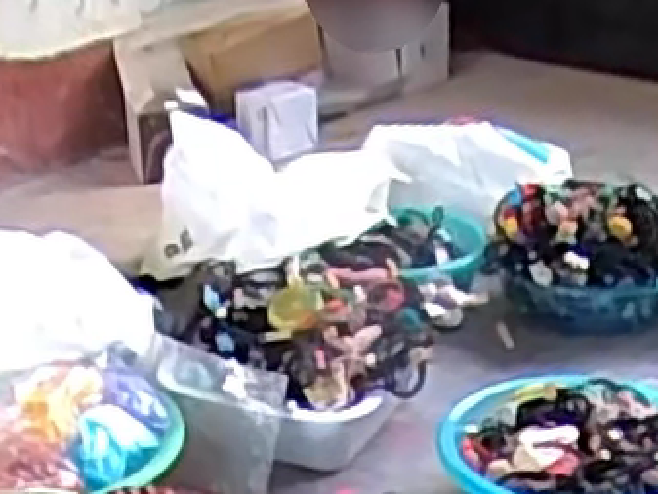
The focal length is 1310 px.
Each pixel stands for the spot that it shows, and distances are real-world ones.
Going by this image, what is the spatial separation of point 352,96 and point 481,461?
121.4 cm

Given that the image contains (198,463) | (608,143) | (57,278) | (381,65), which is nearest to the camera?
(198,463)

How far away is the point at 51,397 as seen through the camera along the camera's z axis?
1.078m

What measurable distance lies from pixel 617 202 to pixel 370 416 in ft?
1.329

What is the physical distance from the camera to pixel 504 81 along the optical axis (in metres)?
2.462

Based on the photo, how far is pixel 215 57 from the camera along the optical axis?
2.065 meters

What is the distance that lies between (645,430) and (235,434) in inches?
13.52

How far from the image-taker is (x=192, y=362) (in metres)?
1.186

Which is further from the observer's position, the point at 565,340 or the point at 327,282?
the point at 565,340

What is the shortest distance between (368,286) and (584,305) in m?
0.279

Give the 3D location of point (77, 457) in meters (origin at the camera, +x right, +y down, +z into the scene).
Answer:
(-0.201, 0.168, 1.034)

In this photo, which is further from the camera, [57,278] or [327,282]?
[57,278]

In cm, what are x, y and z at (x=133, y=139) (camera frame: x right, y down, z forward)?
(-30.5, -16.8, 205.5)

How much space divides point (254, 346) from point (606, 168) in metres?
1.055

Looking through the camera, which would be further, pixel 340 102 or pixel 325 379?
pixel 340 102

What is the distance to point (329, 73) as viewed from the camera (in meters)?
2.193

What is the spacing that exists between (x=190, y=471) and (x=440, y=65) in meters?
1.430

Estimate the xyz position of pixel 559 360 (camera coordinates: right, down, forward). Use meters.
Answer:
(0.242, 0.119, 1.385)

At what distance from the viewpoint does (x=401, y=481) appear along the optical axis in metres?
1.138

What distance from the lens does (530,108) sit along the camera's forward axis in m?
2.331

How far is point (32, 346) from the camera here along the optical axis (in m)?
1.398

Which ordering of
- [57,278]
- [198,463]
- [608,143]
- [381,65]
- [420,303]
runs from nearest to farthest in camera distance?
[198,463]
[420,303]
[57,278]
[608,143]
[381,65]

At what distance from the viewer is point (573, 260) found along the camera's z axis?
136.0 centimetres
